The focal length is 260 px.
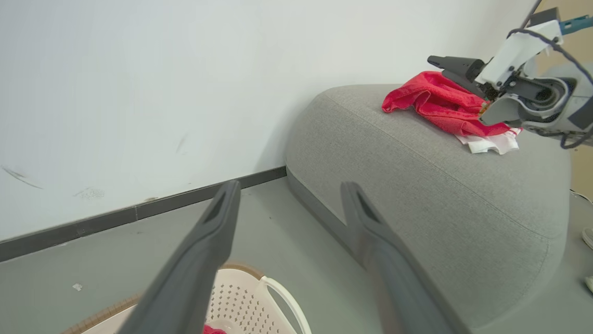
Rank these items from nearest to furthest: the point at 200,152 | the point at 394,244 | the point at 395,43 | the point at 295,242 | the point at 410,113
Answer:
the point at 394,244
the point at 410,113
the point at 200,152
the point at 295,242
the point at 395,43

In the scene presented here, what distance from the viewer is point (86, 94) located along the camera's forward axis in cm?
36.2

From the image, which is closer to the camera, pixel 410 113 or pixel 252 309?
pixel 252 309

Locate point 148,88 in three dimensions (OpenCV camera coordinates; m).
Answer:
(-0.243, -0.128, 0.412)

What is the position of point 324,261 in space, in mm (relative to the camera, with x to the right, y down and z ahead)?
(68, 225, 623)

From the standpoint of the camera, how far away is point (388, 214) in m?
0.484

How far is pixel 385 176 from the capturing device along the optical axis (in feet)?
1.561

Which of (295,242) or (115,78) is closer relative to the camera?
(115,78)

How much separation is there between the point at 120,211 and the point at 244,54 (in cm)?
40.9

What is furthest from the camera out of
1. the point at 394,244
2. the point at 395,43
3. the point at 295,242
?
the point at 395,43

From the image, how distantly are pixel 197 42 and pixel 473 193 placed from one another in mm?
502

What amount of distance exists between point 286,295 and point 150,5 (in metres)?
0.440

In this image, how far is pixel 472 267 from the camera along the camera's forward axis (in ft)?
1.317

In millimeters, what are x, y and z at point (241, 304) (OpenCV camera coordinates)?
(-87, 216, 414)

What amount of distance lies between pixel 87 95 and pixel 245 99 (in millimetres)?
273

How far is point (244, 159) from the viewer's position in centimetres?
67.3

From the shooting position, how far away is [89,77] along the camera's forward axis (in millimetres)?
352

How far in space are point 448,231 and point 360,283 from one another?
0.874ft

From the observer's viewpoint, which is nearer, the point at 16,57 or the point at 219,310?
the point at 16,57

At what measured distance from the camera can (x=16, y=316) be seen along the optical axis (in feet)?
1.239

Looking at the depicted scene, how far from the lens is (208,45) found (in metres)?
0.425

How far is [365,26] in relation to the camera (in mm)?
620

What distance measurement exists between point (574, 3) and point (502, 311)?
1794 millimetres
